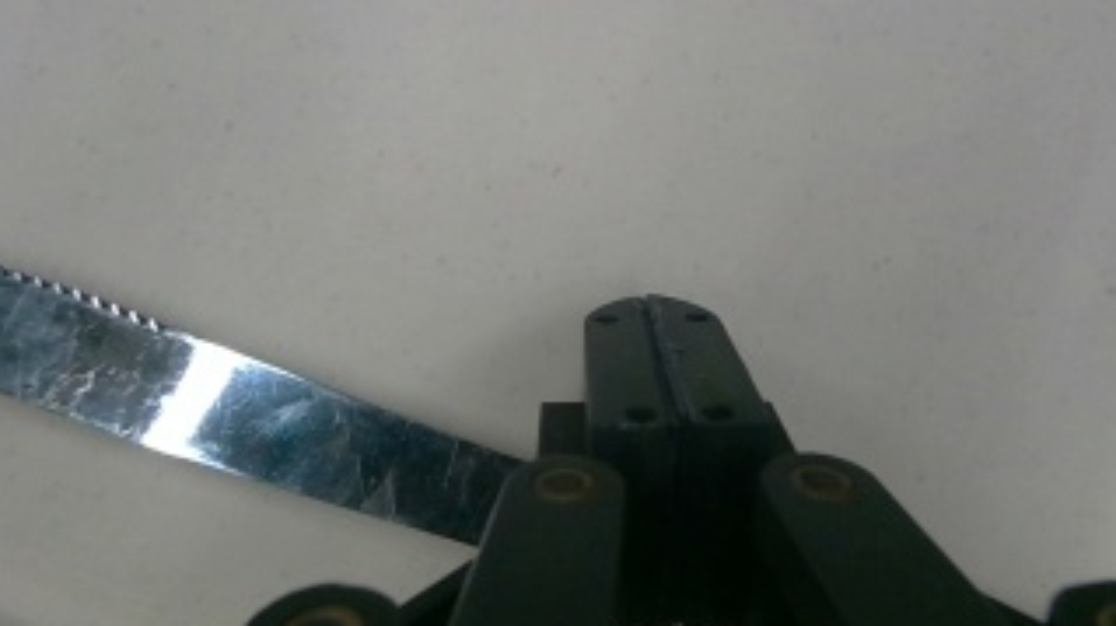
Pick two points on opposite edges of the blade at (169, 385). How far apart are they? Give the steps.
Physical size ≈ 1.5 cm
Endpoints: (148, 444), (188, 336)
Size in the image = sqrt((188 - 148)^2 + (444 - 336)^2) = 115 px
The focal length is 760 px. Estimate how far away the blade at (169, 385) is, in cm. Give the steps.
Distance = focal length * physical size / size in the image = 760 * 1.5 / 115 = 9.9 cm
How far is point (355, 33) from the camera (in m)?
0.11
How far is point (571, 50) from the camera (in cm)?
11.7
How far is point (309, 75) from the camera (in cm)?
10.9
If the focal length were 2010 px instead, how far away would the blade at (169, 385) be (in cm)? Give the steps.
Distance = focal length * physical size / size in the image = 2010 * 1.5 / 115 = 26.2 cm
